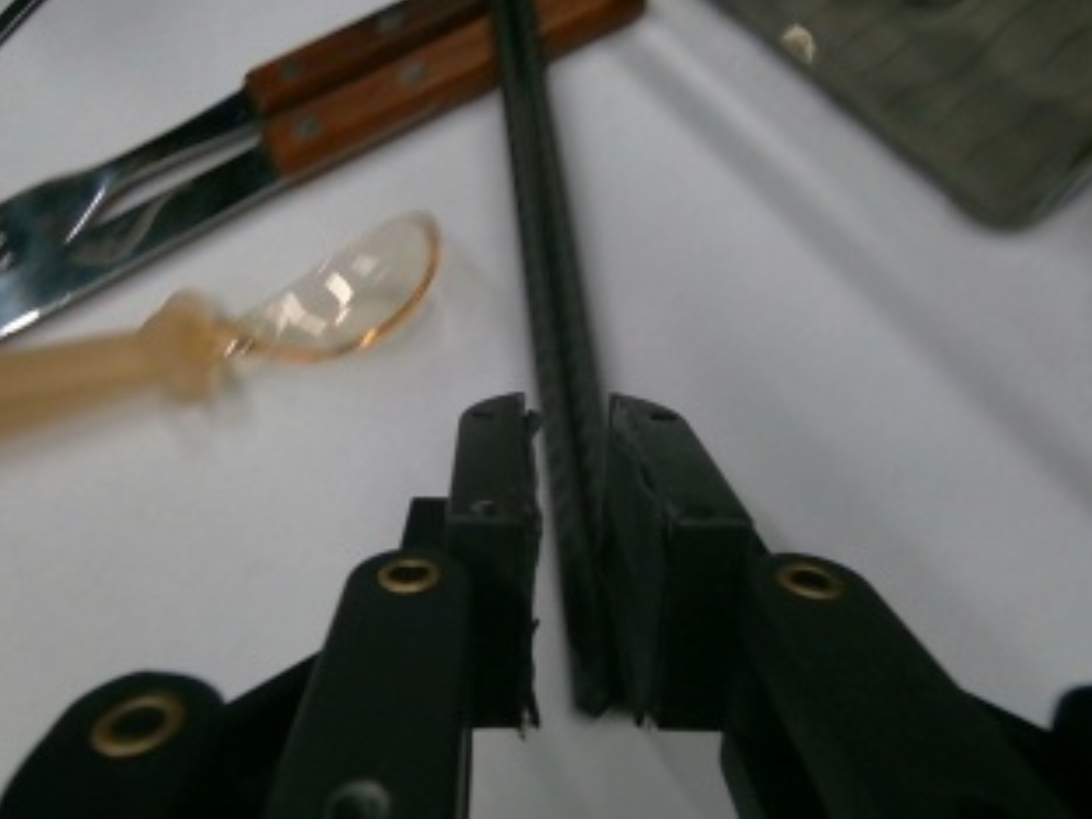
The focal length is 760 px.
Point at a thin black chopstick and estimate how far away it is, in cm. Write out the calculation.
Position in the image: (568, 386)
Edges: (534, 347), (594, 340)
Apparent span = sqrt((594 - 534)^2 + (347 - 340)^2) = 60 px
Real span ≈ 1.1 cm
Depth = focal length * real span / apparent span = 760 * 1.1 / 60 = 13.9 cm
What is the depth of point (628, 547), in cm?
8.4
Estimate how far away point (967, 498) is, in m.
0.13
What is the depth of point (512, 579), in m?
0.07
